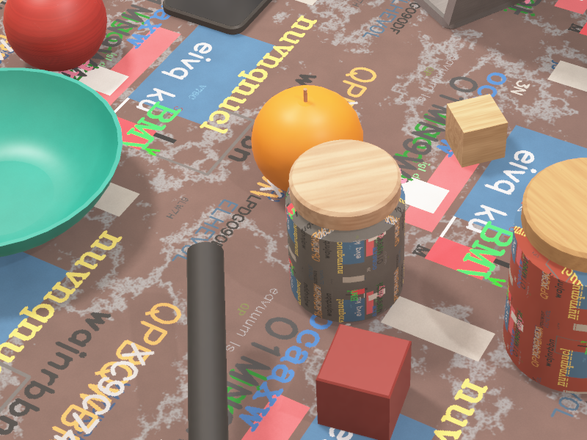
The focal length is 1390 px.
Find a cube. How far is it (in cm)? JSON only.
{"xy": [363, 382], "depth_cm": 77.9}
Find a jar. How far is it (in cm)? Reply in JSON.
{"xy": [345, 230], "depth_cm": 80.8}
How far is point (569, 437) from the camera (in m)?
0.80
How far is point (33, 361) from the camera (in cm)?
85.5
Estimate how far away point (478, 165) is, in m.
0.96
